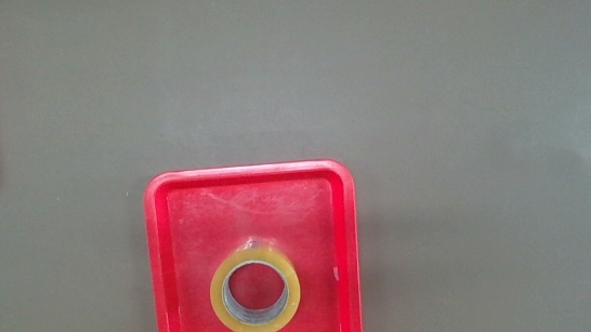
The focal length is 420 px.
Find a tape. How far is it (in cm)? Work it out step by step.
Location: (247, 322)
Edges: (214, 311), (295, 271)
Span in pixels = √((295 − 214)² + (311 − 271)²) = 90 px
Real span ≈ 11.2 cm
Depth = focal length × real span ÷ span in pixels = 420 × 11.2 ÷ 90 = 52.3 cm
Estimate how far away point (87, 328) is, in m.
0.577
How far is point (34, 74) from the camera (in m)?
0.540
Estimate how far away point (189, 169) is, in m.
0.554
